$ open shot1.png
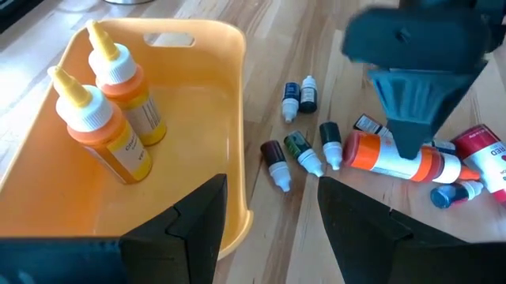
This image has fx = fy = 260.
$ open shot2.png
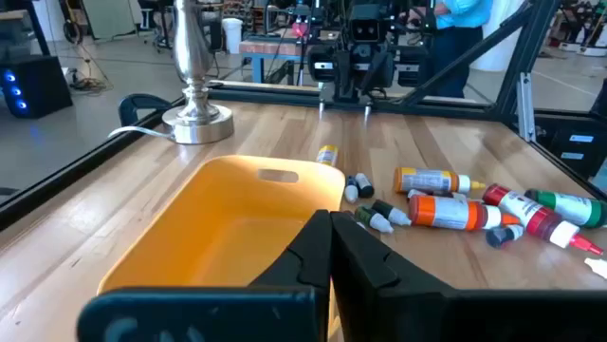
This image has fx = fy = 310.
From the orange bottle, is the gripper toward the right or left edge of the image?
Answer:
left
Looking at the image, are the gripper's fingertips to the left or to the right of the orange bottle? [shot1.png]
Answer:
right
